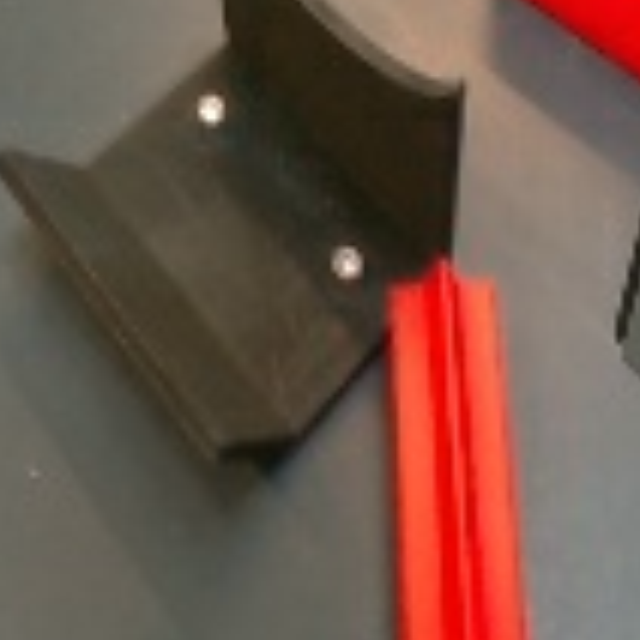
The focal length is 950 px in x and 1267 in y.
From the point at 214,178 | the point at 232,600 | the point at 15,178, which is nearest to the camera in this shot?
the point at 232,600

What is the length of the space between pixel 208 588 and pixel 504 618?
0.093 metres

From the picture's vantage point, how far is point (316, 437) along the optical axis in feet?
1.039

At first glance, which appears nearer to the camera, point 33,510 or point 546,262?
point 33,510

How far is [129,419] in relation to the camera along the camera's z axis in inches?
12.75

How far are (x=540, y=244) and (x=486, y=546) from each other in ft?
0.346

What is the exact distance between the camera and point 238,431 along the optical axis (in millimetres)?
288

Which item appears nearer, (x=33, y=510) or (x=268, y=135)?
(x=33, y=510)

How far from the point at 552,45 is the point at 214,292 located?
0.533ft

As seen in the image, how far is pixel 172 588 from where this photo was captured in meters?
0.299

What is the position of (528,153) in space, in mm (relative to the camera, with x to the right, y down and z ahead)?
(81, -49, 361)

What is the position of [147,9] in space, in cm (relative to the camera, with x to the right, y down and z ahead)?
(-7.2, -9.9, 40.2)

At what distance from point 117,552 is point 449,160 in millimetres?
140

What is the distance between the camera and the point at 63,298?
0.345 metres

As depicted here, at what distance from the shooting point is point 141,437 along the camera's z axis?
0.321 metres

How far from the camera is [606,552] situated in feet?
0.965

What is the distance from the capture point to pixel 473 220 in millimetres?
349

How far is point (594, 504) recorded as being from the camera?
0.987 ft

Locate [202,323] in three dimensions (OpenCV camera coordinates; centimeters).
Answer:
(-4.0, 0.0, 32.7)

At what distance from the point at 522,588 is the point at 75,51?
24.2 cm

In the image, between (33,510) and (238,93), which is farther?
(238,93)

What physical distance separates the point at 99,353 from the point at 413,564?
0.420 feet

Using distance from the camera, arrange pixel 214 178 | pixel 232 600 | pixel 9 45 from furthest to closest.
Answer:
1. pixel 9 45
2. pixel 214 178
3. pixel 232 600
